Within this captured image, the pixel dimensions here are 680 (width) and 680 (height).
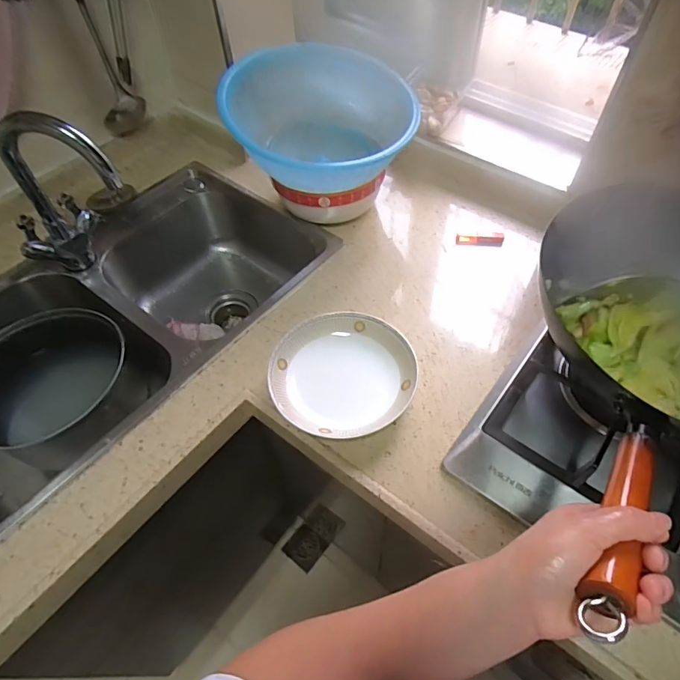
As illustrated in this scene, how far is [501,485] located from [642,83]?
57.1 cm

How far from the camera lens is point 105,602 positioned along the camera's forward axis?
72.7 centimetres

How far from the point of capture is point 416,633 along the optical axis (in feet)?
0.887

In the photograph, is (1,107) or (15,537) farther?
(1,107)

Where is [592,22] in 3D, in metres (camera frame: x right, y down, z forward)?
(0.803, -0.997, 1.438)

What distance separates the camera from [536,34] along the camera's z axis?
1428mm

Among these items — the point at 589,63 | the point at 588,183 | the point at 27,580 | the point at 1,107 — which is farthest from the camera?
the point at 589,63

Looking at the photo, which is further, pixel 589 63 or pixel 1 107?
pixel 589 63

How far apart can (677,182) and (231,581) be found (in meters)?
1.209

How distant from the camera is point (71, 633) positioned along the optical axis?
690mm

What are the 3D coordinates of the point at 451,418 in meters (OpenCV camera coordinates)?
(0.148, 0.105, 0.583)

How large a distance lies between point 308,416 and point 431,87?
742 millimetres

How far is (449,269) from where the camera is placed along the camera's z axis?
0.760 m

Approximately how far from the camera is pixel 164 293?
0.956 meters

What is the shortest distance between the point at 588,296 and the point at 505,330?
7.97 inches

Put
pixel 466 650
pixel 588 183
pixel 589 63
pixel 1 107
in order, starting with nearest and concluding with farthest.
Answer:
pixel 466 650 < pixel 588 183 < pixel 1 107 < pixel 589 63

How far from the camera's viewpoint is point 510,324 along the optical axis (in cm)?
66.6

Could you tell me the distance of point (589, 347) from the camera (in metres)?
0.454

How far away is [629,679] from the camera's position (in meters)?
0.404

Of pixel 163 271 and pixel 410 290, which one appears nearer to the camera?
pixel 410 290

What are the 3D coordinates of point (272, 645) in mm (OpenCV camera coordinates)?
(-44, 205, 295)

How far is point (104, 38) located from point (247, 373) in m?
0.687

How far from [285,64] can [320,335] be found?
493 mm
